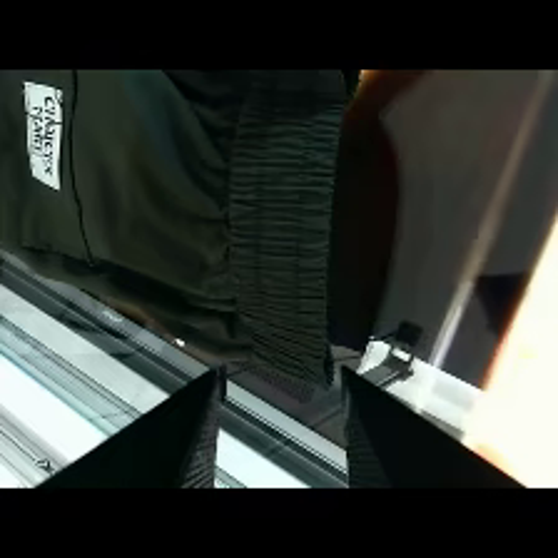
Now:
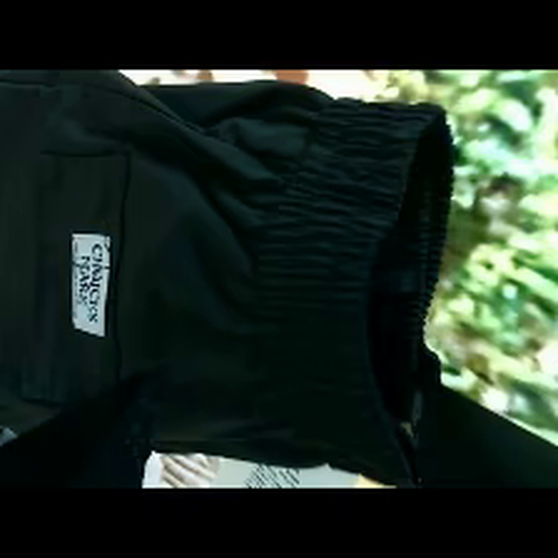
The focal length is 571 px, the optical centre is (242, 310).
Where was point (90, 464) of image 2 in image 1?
on the gripper
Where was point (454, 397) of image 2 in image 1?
on the gripper
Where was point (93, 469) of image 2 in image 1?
on the gripper
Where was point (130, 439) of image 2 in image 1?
on the gripper
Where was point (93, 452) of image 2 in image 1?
on the gripper
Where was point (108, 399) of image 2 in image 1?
on the gripper
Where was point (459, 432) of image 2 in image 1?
on the gripper
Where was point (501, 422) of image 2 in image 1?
on the gripper
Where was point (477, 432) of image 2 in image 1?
on the gripper
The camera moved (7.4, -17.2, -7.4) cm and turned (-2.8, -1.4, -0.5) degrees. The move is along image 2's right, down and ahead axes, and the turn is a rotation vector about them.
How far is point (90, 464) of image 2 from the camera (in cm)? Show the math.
Match in image 1: it moves with the camera, so can't triangulate
Estimated depth ≈ 12.3 cm
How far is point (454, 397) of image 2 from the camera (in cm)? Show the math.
Match in image 1: it moves with the camera, so can't triangulate
Estimated depth ≈ 14.9 cm
